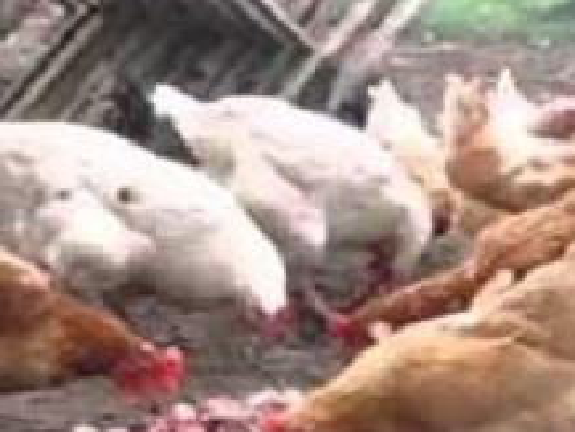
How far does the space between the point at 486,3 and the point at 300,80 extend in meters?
3.55

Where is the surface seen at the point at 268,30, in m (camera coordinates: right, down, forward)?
(-0.06, -0.61, 6.56)

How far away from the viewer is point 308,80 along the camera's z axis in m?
6.42

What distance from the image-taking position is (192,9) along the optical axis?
7.04 metres

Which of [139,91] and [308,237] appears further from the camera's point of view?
[139,91]

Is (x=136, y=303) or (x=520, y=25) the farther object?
(x=520, y=25)

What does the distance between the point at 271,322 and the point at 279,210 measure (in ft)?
1.29

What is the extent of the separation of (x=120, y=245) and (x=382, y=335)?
28.2 inches

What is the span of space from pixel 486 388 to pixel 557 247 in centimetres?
79

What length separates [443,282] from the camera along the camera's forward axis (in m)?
4.19

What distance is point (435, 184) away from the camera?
553cm

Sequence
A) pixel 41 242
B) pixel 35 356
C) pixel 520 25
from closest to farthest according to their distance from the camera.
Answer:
pixel 35 356, pixel 41 242, pixel 520 25

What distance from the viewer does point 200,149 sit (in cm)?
506

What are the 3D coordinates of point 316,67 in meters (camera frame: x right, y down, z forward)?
(0.09, -0.48, 6.43)

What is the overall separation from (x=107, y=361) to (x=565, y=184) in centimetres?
150

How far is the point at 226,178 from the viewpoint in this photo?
497 centimetres

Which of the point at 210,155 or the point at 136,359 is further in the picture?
the point at 210,155

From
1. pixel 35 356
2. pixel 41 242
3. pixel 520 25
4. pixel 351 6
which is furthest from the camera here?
pixel 520 25

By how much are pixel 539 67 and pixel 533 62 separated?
0.15 metres

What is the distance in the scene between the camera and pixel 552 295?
142 inches

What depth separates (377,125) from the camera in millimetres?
5860

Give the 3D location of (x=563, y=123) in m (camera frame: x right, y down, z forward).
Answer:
(0.81, -0.27, 5.86)

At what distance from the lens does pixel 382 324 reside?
13.7 ft
